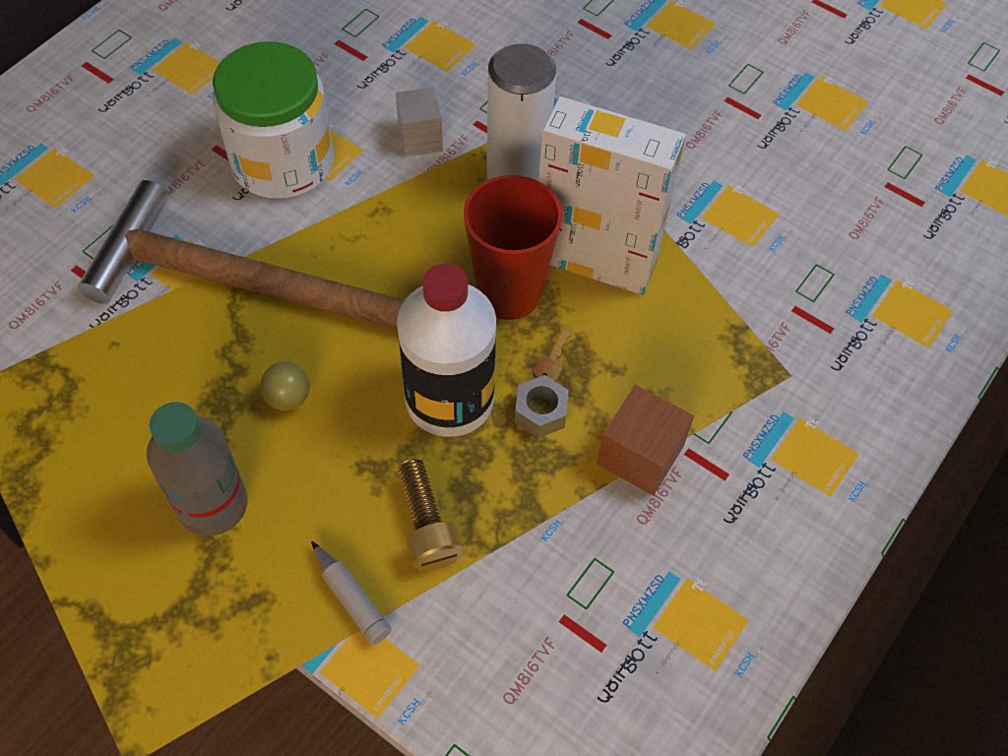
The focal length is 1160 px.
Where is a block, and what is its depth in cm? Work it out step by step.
Position in the image: (419, 121)
Edge pixels: (415, 89), (424, 154)
Apparent span = sqrt((424 - 415)**2 + (154 - 89)**2) = 66 px
Real span ~ 5.5 cm
Depth = focal length * real span / apparent span = 1160 * 5.5 / 66 = 96.7 cm
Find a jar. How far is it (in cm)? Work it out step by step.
Position in the image: (273, 119)
Edge pixels: (254, 42), (293, 195)
Apparent span = sqrt((293 - 254)**2 + (195 - 42)**2) = 158 px
Real span ~ 12.7 cm
Depth = focal length * real span / apparent span = 1160 * 12.7 / 158 = 93.2 cm
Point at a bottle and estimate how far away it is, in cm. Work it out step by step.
Position in the image: (195, 470)
Edge pixels: (160, 485), (229, 450)
Apparent span = sqrt((229 - 160)**2 + (485 - 450)**2) = 77 px
Real span ~ 5.0 cm
Depth = focal length * real span / apparent span = 1160 * 5.0 / 77 = 75.3 cm
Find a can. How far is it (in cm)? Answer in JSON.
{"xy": [518, 108], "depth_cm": 89.9}
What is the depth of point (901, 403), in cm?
90.6
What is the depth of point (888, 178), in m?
1.020
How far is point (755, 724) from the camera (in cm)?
77.8
